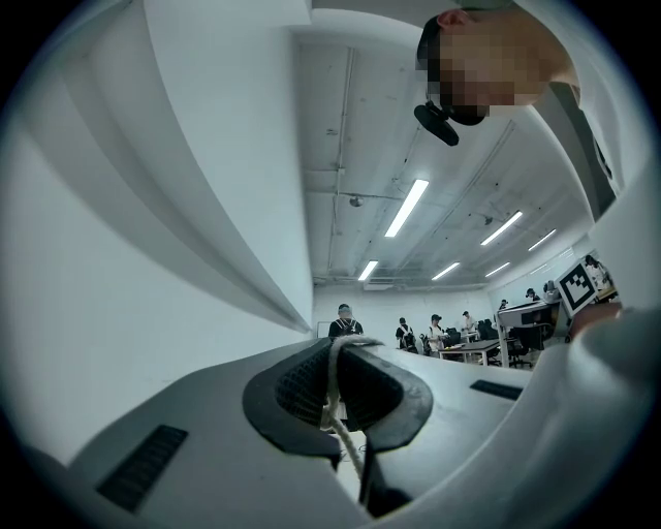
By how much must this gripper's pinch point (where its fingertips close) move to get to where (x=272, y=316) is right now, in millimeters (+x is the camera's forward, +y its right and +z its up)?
(1162, -503, -408)

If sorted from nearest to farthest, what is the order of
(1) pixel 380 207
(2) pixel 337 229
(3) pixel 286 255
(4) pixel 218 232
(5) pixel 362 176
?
(4) pixel 218 232 < (3) pixel 286 255 < (5) pixel 362 176 < (1) pixel 380 207 < (2) pixel 337 229

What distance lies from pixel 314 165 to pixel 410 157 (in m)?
1.339

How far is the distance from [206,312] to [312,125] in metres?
1.873

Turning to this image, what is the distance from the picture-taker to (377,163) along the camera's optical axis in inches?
74.35

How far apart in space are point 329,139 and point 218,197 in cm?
172.6

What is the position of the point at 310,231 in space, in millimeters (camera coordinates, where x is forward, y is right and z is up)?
(3111, -381, 648)

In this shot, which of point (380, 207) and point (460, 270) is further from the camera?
point (460, 270)

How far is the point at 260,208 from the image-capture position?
1.902ft

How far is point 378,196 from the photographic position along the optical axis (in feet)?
7.484

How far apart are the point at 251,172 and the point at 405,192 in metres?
2.612

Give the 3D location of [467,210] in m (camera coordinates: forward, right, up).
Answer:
(2.745, 3.143, 1.219)

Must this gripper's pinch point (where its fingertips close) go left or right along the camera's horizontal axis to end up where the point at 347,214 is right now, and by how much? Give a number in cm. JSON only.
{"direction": "right", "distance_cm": 33.5}

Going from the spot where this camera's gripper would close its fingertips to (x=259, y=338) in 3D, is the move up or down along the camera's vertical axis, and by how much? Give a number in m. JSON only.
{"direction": "down", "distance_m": 0.468}

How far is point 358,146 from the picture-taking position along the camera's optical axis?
5.477 feet

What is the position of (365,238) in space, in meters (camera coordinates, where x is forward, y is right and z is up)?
(3.531, 0.836, 0.596)

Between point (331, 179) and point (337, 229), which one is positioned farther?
point (337, 229)

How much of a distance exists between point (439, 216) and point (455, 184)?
0.881m

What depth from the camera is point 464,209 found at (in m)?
2.719

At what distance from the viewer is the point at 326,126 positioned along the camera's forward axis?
1.341 meters

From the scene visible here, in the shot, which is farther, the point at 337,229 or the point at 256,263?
the point at 337,229

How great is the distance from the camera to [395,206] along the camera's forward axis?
2.638 m

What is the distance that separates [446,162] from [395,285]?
14.161ft

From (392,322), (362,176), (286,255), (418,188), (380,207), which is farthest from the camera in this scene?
(392,322)

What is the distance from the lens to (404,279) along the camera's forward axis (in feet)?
17.552

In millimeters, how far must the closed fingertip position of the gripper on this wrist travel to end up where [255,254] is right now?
530

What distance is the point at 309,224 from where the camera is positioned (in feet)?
9.516
